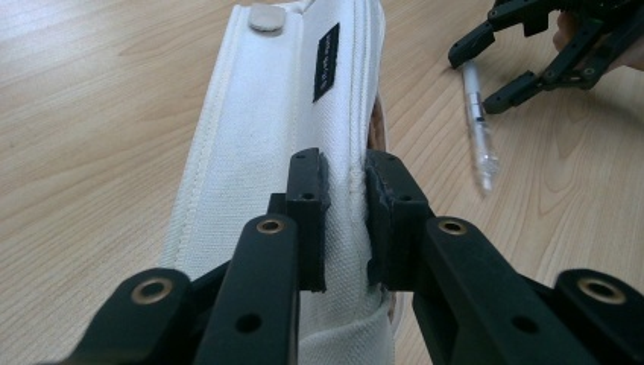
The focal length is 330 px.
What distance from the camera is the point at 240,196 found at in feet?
0.56

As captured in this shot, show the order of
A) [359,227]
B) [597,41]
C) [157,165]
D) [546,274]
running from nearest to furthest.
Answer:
[359,227]
[157,165]
[546,274]
[597,41]

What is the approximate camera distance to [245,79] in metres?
0.21

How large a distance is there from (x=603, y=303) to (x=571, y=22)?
30.1cm

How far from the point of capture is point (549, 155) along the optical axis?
26.7 cm

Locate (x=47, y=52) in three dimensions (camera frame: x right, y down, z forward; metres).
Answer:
(-0.174, -0.083, 0.207)

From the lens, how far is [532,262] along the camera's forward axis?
21.0cm

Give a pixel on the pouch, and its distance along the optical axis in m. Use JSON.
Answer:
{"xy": [289, 114], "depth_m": 0.192}

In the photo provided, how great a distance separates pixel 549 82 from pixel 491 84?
6.0cm

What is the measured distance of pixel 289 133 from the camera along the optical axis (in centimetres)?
18.7

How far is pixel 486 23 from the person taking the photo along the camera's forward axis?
27.7cm

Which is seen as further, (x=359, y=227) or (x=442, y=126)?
(x=442, y=126)

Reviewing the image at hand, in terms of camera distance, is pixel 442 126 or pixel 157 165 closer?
pixel 157 165

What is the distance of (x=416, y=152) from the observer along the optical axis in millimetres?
235

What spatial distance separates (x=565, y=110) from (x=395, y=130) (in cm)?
18.7

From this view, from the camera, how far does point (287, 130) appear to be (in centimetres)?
18.8

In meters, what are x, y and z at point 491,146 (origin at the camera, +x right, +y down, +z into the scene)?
(0.132, -0.028, 0.256)

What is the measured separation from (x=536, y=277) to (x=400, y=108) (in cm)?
14.7
